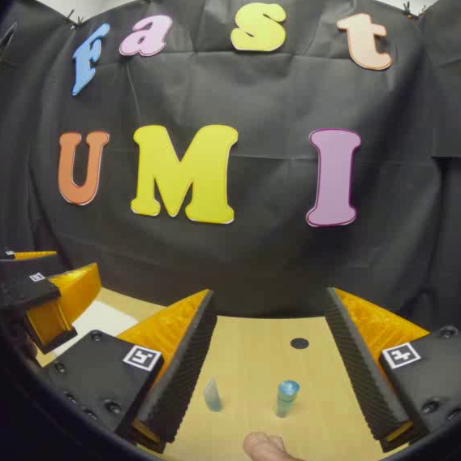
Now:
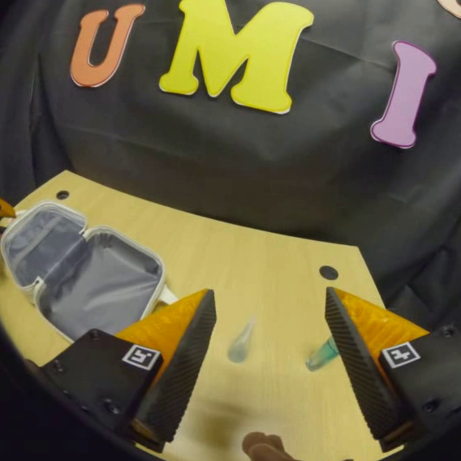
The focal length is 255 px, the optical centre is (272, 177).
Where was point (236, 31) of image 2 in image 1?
[180, 159]
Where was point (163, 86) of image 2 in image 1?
[134, 209]
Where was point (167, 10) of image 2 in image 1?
[125, 140]
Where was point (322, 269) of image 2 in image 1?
[293, 341]
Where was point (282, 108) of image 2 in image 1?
[227, 219]
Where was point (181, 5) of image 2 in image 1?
[135, 137]
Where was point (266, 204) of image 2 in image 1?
[236, 295]
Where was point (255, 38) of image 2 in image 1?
[195, 163]
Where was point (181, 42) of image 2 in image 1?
[140, 172]
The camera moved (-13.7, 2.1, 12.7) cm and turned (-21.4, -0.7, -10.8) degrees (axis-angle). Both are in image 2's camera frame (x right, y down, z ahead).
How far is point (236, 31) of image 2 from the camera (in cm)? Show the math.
In image 1: (180, 159)
Lens distortion: too large to triangulate
Depth by eye ~ 50.4 cm
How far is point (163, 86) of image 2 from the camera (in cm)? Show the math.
In image 1: (134, 209)
Lens distortion: too large to triangulate
Depth by eye ~ 56.6 cm
